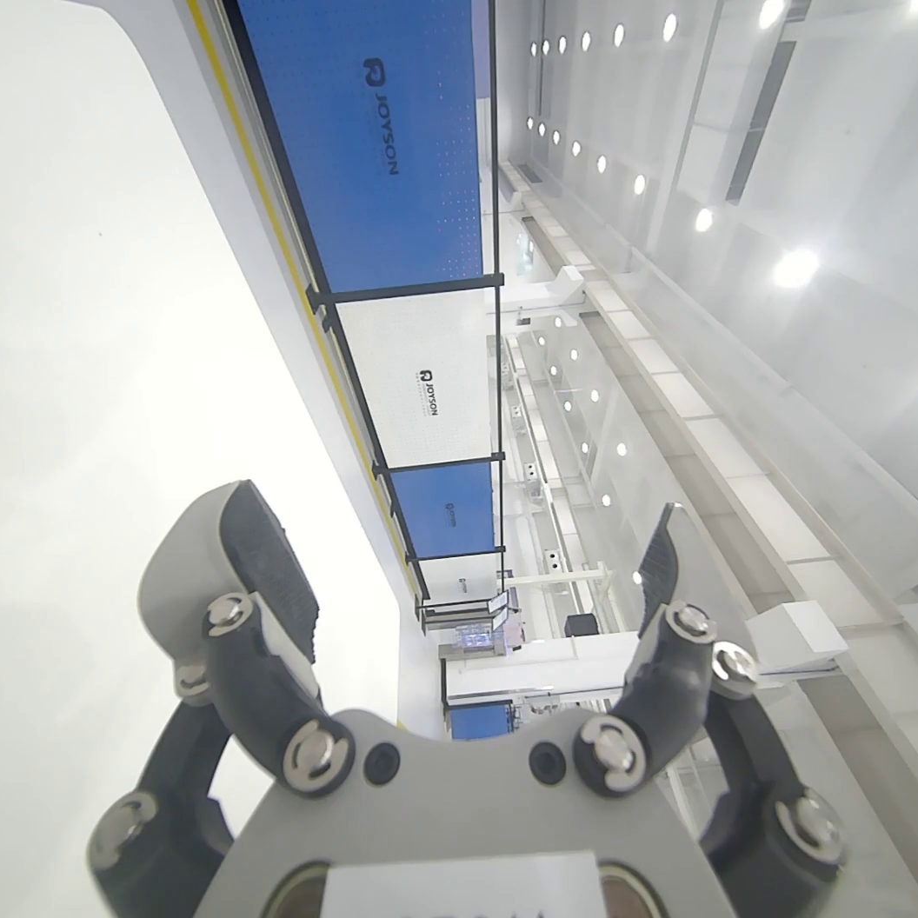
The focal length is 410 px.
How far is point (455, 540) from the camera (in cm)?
353.7
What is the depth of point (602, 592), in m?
4.810
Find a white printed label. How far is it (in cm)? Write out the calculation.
Position in the image: (530, 884)
Opposite edges: (326, 884), (599, 884)
Size in the image = 599 - 326 = 273 px
Real size ≈ 3.3 cm
Distance from the camera = focal length × real size / size in the image = 410 × 3.3 / 273 = 5.0 cm
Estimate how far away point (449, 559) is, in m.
3.735
